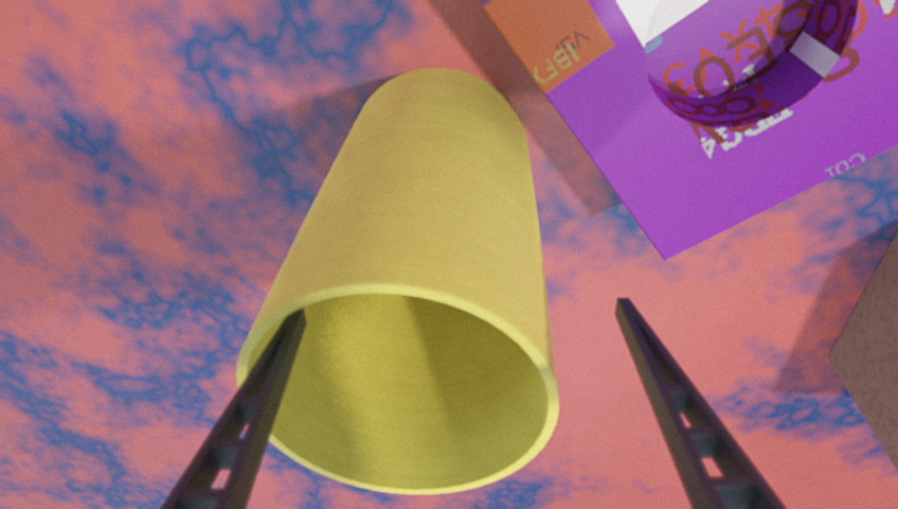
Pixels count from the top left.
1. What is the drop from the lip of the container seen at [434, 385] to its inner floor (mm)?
103 mm
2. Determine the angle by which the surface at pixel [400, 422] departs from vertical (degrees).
0°
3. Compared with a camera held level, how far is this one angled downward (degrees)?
53°
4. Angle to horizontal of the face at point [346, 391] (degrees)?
90°
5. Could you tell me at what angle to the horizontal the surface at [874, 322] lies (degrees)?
90°
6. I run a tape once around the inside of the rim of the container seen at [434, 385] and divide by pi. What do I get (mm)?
58 mm
